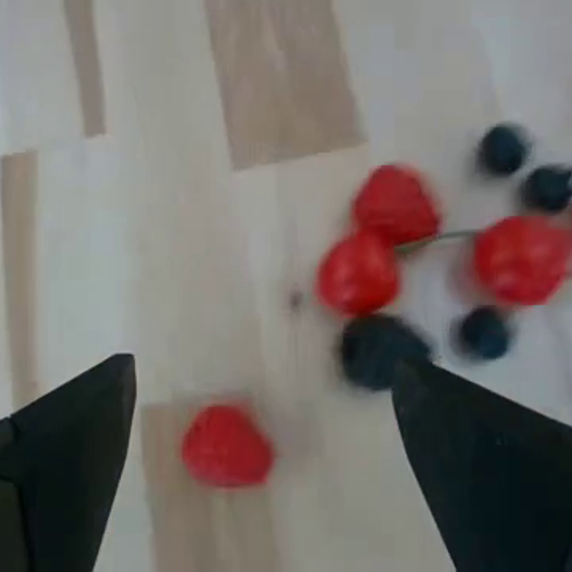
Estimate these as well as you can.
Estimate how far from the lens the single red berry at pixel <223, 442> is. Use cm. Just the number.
14.1
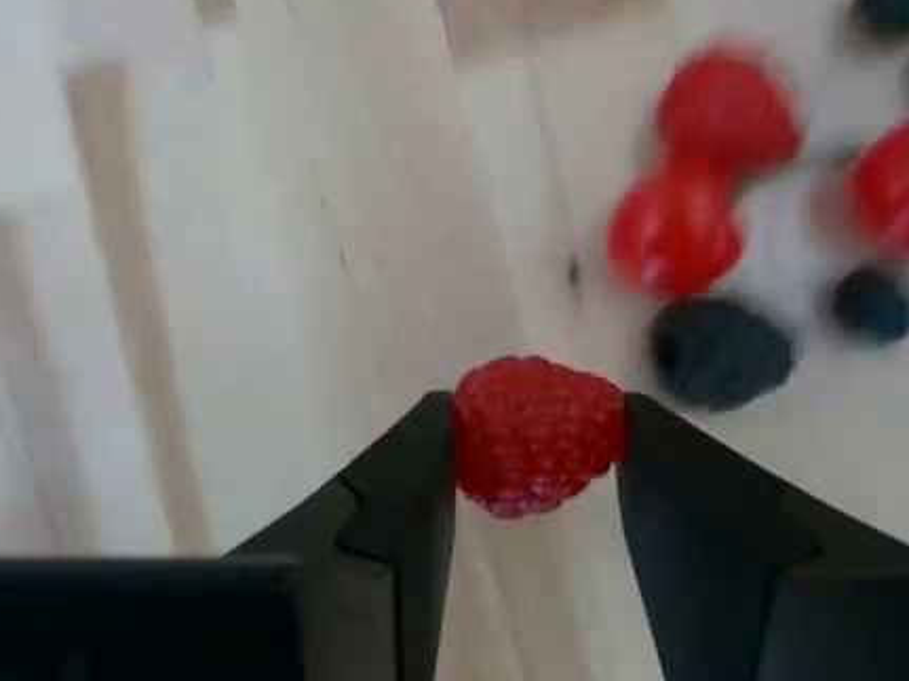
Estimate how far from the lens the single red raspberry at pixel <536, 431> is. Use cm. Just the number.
8.8
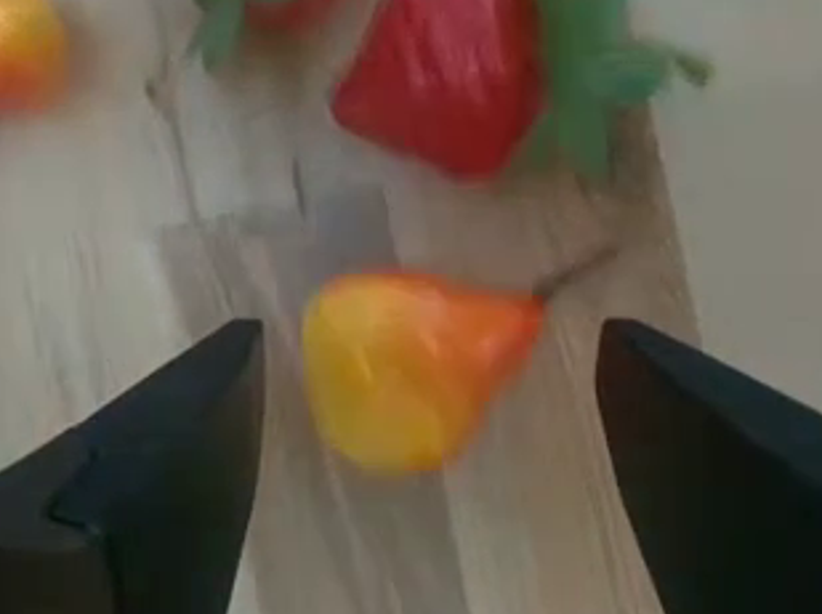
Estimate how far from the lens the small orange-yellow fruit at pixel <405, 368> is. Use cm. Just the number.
11.2
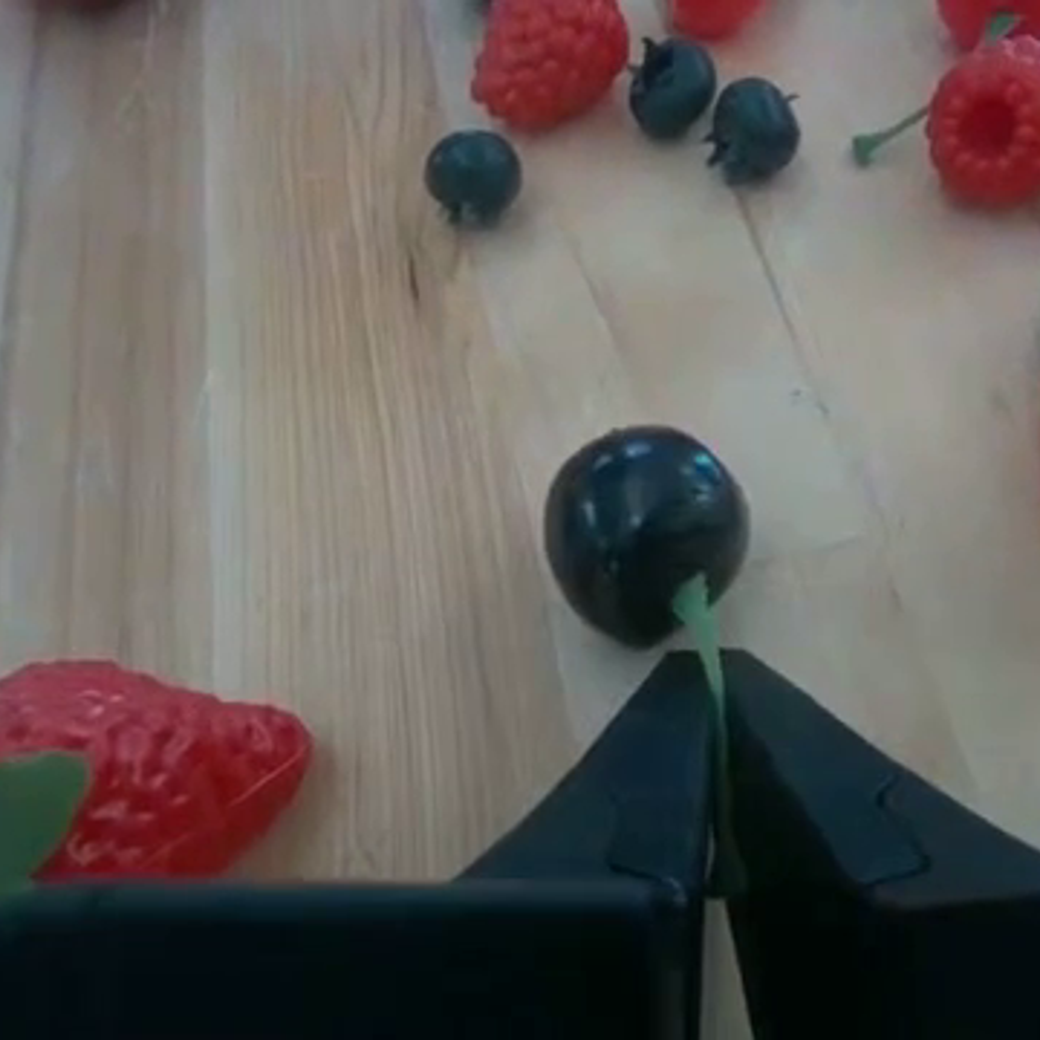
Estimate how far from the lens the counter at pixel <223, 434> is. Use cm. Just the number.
13.6
